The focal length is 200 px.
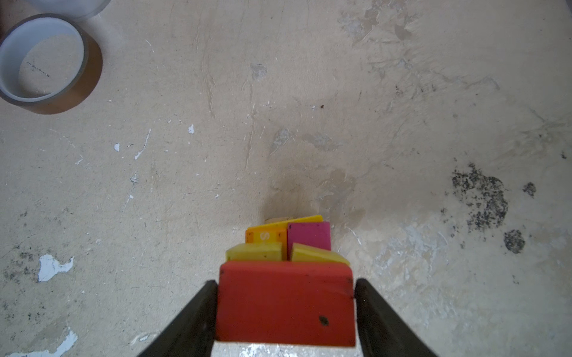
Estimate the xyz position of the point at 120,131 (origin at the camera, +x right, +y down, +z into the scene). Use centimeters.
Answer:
(-16.0, -4.2, 19.4)

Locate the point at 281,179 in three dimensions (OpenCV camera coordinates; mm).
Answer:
(-4, 2, 186)

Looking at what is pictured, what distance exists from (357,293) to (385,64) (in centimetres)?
20.6

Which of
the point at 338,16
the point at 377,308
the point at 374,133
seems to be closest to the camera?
the point at 377,308

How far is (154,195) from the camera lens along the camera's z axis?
0.604 feet

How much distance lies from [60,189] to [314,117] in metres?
0.245

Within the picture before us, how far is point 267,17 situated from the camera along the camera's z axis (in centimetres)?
21.3

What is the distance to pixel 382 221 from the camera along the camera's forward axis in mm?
180

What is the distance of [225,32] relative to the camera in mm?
211

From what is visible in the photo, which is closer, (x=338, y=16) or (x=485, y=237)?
(x=485, y=237)

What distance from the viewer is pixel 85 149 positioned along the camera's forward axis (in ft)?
0.627

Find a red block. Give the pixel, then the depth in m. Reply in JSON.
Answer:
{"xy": [284, 303], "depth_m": 0.080}

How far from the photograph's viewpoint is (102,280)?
17.3 cm

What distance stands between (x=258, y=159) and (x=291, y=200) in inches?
1.86

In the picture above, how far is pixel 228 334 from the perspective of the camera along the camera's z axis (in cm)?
8.0

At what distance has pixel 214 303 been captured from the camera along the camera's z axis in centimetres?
8.6

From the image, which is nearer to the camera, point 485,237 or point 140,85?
point 485,237

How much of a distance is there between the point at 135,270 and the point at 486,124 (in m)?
0.348
